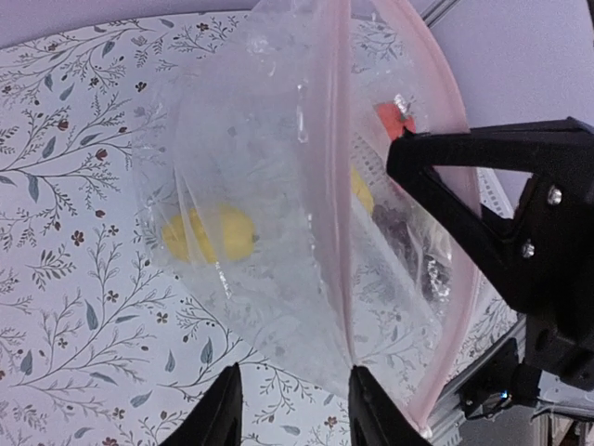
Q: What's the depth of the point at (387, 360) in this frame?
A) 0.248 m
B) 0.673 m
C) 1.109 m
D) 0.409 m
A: D
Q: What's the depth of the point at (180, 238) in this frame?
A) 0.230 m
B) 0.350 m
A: B
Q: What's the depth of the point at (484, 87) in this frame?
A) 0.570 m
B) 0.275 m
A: A
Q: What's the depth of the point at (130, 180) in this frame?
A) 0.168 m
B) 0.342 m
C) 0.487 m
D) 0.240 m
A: B
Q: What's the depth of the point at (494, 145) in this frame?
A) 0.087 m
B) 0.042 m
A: A
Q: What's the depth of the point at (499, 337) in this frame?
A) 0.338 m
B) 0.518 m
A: B
